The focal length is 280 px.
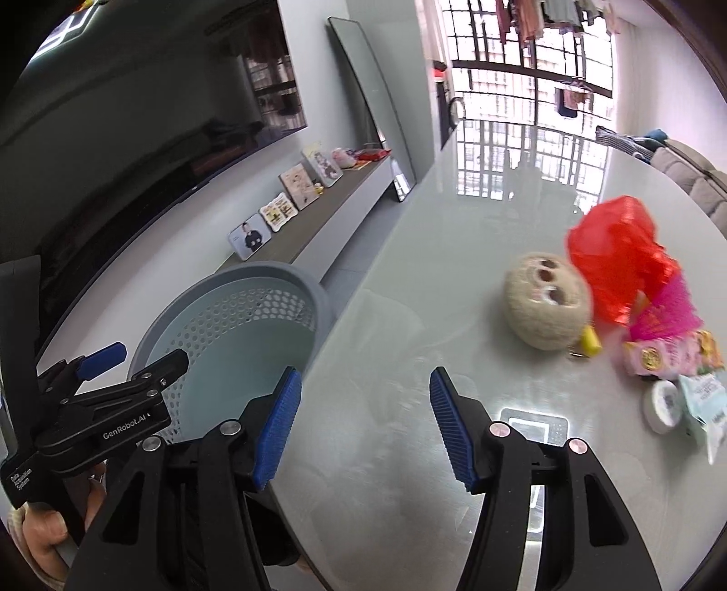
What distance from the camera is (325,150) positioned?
4.423 ft

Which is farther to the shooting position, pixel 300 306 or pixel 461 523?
pixel 300 306

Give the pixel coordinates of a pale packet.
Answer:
[707, 405]

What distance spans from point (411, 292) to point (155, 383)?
0.644 ft

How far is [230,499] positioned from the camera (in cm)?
4.8

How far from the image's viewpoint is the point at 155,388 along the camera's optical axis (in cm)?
12.0

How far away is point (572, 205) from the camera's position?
29.2 cm

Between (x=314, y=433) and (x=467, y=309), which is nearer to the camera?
(x=314, y=433)

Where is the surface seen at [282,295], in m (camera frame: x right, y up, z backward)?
(-0.104, 0.019, -0.344)

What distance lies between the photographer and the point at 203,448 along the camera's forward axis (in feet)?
0.20

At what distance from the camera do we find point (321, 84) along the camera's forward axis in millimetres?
1237

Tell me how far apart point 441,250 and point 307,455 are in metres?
0.21

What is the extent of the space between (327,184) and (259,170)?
0.37m

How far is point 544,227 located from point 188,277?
1.00 meters

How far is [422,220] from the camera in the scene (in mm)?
298

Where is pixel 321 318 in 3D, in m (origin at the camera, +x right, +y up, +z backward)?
(-0.039, -0.007, -0.245)

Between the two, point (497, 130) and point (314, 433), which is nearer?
point (314, 433)

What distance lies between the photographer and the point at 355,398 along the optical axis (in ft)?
0.55

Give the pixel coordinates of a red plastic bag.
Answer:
(623, 259)
